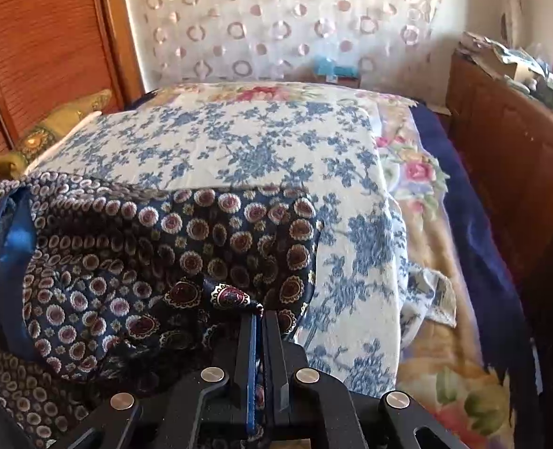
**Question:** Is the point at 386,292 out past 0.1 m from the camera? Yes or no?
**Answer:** Yes.

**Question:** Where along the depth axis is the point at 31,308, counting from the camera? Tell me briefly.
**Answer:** About 0.160 m.

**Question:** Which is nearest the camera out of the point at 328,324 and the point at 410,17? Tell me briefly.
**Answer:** The point at 328,324 sits closer.

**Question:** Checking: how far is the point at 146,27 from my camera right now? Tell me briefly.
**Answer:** 1.791 m or so.

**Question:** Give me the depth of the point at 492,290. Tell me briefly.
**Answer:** Approximately 0.464 m.

